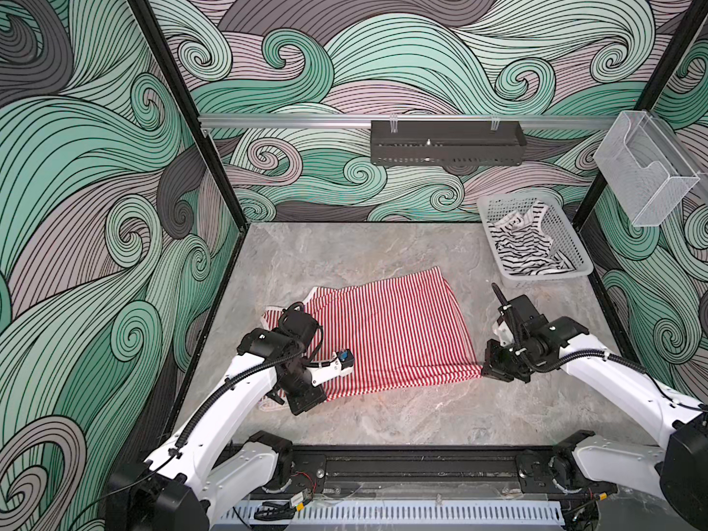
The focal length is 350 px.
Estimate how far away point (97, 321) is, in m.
0.675
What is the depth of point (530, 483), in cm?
73.9
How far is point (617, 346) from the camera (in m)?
0.950
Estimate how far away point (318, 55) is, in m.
0.855
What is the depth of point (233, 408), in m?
0.474
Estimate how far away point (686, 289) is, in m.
0.824
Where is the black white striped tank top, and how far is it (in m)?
(524, 247), 1.133 m
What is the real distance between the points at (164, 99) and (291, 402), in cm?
77.7
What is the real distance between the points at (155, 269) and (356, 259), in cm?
53.7
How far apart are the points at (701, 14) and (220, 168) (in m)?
1.260
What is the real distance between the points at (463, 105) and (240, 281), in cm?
82.7
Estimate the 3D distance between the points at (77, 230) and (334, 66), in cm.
64.0
